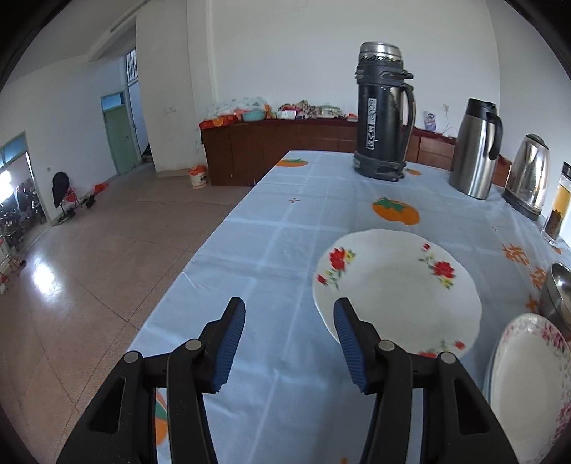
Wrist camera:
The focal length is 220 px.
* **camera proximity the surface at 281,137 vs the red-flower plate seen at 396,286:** The red-flower plate seen at 396,286
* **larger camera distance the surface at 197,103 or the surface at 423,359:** The surface at 197,103
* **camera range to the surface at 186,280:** 25 cm
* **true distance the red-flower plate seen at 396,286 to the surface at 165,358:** 22 cm
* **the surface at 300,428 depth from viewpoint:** 12 cm
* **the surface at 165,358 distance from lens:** 7 cm
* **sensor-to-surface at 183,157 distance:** 299 cm
